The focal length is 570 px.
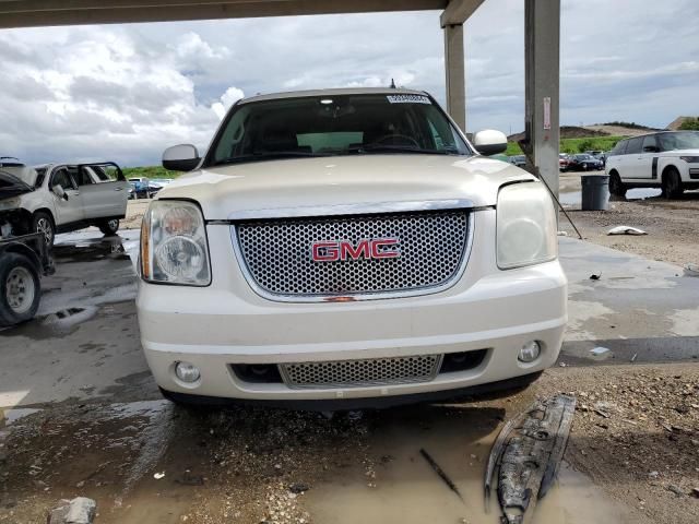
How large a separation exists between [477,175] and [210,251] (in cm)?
119

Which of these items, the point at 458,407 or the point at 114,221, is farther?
the point at 114,221

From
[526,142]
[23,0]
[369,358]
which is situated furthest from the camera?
[23,0]

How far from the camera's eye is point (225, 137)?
149 inches

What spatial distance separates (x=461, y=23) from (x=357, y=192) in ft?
41.2

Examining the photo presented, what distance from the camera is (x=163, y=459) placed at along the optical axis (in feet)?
8.60

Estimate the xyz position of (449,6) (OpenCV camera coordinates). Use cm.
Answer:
(222, -568, 1271)

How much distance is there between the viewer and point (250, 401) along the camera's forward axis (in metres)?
2.35

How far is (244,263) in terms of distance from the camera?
226 centimetres

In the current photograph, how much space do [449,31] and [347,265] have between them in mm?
12693

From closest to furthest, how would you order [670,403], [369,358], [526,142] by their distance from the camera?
[369,358], [670,403], [526,142]

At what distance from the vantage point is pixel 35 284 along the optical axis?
5.50 meters

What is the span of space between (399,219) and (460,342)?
53 centimetres

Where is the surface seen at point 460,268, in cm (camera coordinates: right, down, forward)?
(44, 2, 228)

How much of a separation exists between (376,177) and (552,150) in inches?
285

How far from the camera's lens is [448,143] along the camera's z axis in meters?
3.67

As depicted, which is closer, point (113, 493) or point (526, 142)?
point (113, 493)

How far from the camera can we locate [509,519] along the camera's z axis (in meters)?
2.06

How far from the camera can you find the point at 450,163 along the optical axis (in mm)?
2832

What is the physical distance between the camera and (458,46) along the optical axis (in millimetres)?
13695

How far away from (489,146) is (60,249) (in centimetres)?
1053

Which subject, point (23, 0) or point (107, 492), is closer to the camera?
point (107, 492)

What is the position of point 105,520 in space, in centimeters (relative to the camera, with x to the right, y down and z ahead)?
(-93, 98, 218)
